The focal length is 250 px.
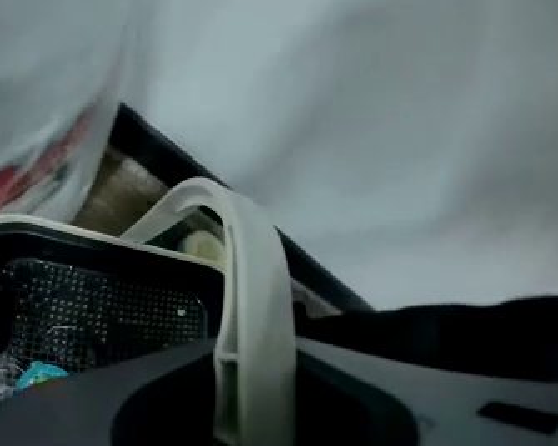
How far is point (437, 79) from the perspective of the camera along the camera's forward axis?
8.31 inches

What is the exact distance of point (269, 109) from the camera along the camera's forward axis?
0.273 m

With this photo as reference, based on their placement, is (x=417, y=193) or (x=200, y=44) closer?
(x=200, y=44)

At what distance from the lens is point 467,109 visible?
221mm

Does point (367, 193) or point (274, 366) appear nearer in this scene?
point (274, 366)

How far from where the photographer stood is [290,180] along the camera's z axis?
32.7 cm

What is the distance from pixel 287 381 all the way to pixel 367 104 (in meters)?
0.262

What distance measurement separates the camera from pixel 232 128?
0.970 feet

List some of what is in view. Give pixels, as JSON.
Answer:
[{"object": "container", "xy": [62, 317]}]

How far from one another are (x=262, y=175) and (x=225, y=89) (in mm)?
119

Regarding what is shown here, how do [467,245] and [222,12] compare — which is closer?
[222,12]

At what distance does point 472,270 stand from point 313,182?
309mm

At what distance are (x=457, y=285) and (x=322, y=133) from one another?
1.171 ft

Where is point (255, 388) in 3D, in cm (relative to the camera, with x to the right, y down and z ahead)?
(-0.7, 5.5, 7.5)

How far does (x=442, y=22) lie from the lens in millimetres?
174

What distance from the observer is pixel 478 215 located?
0.299 metres

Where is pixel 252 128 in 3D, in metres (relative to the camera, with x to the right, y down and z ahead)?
(-0.031, -0.114, 0.291)

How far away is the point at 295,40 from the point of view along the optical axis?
217mm
